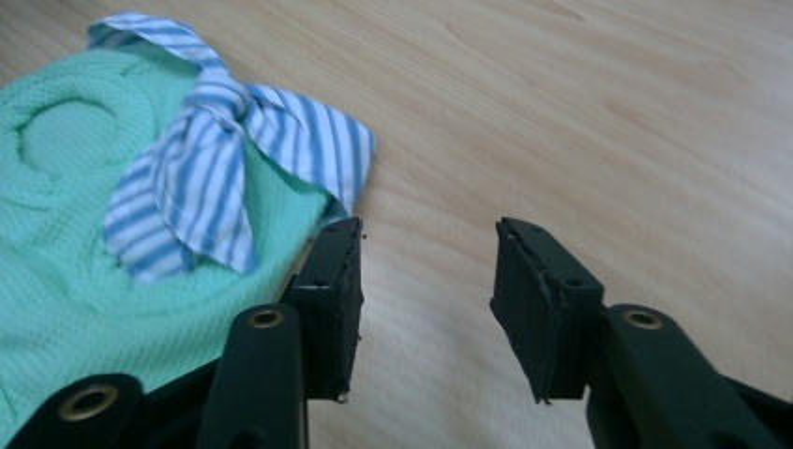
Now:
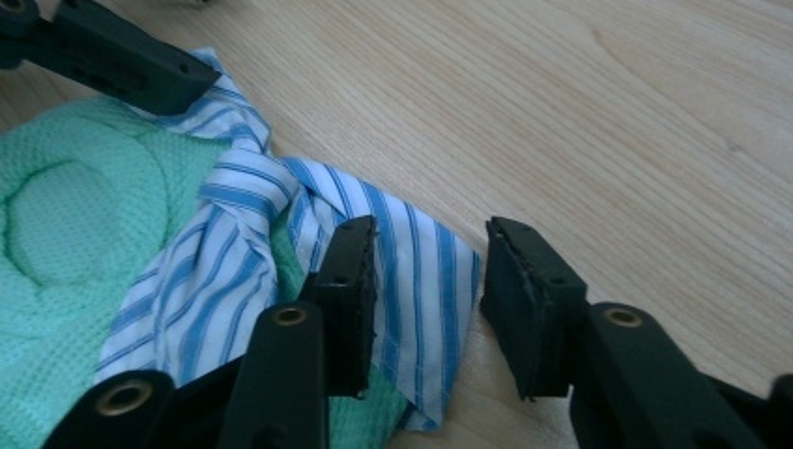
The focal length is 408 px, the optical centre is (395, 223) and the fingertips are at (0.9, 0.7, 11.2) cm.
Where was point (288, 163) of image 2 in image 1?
[247, 86]
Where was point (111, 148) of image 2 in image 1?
[106, 83]
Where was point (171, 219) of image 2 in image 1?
[159, 125]
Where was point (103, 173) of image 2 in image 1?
[101, 101]
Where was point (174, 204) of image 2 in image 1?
[161, 119]
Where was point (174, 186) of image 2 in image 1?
[159, 107]
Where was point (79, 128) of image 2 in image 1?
[78, 71]
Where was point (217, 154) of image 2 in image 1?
[194, 80]
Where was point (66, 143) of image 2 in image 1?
[69, 83]
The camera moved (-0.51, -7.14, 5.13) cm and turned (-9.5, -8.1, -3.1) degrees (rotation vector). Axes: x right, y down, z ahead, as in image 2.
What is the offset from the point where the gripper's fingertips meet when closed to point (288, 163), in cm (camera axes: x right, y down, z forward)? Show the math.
Same point in image 1: (247, 86)
Lens distortion: small
Corrected for the turn = (247, 86) rotated by (9.5, 8.1, 3.1) degrees = (311, 6)
Parallax in y = 6 - 163 = -157 px
Pixels from centre = 6 - 223 = -217 px
Depth = (focal length * move down - pixels from centre * move ahead) / parallax = (408 * (-7.14) - (-217) * 5.13) / (-157) = (-2913.12 - (-1113.21)) / (-157) = -1799.91 / (-157) = 11.5 cm
Right of the camera = (x - centre x) * depth / focal length = (288 - 395) * 11.5 / 408 = -3.0 cm
Down from the camera = (y - centre y) * depth / focal length = (163 - 223) * 11.5 / 408 = -1.7 cm
From the fingertips = (right, down, depth) - fingertips = (-3.0, -1.7, 11.5) - (0.9, 0.7, 11.2) = (-3.9, -2.4, 0.3) cm
Between the fingers? no
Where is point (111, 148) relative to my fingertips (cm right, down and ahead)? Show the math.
Same point in image 1: (106, 83)
Lens distortion: small
Corrected for the turn = (106, 83) rotated by (9.5, 8.1, 3.1) degrees = (177, 4)
Parallax in y = 4 - 148 = -144 px
Pixels from centre = 4 - 223 = -219 px
Depth = (focal length * move down - pixels from centre * move ahead) / parallax = (408 * (-7.14) - (-219) * 5.13) / (-144) = (-2913.12 - (-1123.47)) / (-144) = -1789.65 / (-144) = 12.4 cm
Right of the camera = (x - centre x) * depth / focal length = (111 - 395) * 12.4 / 408 = -8.6 cm
Down from the camera = (y - centre y) * depth / focal length = (148 - 223) * 12.4 / 408 = -2.3 cm
From the fingertips = (right, down, depth) - fingertips = (-8.6, -2.3, 12.4) - (0.9, 0.7, 11.2) = (-9.5, -3.0, 1.2) cm
Between the fingers? no
